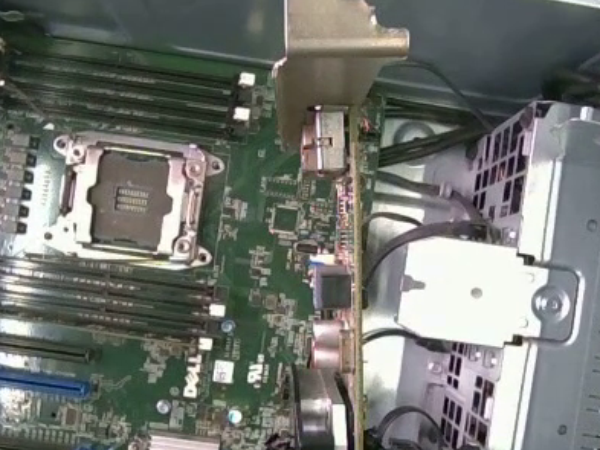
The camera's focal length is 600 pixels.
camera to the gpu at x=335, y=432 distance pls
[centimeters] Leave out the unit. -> 13.0
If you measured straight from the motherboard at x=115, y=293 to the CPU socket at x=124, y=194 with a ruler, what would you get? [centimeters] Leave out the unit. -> 6.0
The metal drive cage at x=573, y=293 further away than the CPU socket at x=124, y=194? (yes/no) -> no
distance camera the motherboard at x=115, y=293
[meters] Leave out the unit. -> 0.357
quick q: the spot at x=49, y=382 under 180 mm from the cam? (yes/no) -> no
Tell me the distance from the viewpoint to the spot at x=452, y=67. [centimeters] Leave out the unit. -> 33.3
